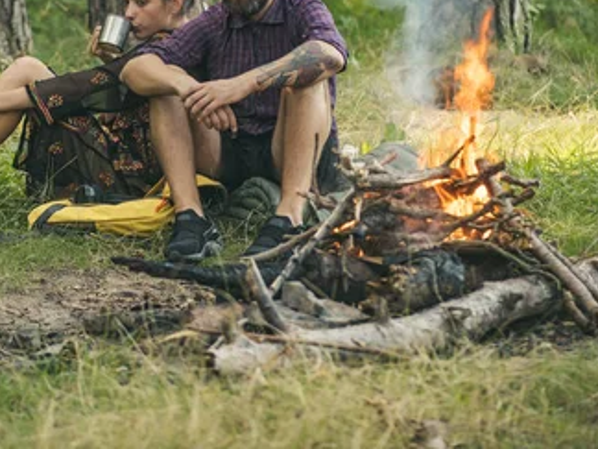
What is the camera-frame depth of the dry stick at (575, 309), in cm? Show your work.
Edge pixels: (562, 292), (590, 331)
Actual size across the view ≈ 15.2 cm
Size in pixels = √((590 − 562)² + (331 − 292)²) = 48 px
Focal length ≈ 1280 px
Distance = focal length × actual size / size in pixels = 1280 × 15.2 / 48 = 405.3 cm
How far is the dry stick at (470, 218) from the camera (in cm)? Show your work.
Edge pixels: (444, 239), (494, 201)
Actual size across the view ≈ 20.7 cm
Size in pixels = √((494 − 444)² + (239 − 201)²) = 63 px
Distance = focal length × actual size / size in pixels = 1280 × 20.7 / 63 = 420.6 cm
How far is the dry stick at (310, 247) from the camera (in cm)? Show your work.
Edge pixels: (355, 193), (268, 291)
Actual size across the view ≈ 42.1 cm
Size in pixels = √((355 − 268)² + (291 − 193)²) = 131 px
Distance = focal length × actual size / size in pixels = 1280 × 42.1 / 131 = 411.4 cm
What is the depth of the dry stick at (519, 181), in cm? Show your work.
Edge pixels: (499, 178), (540, 186)
Actual size across the view ≈ 14.0 cm
Size in pixels = √((540 − 499)² + (186 − 178)²) = 42 px
Distance = focal length × actual size / size in pixels = 1280 × 14.0 / 42 = 426.7 cm
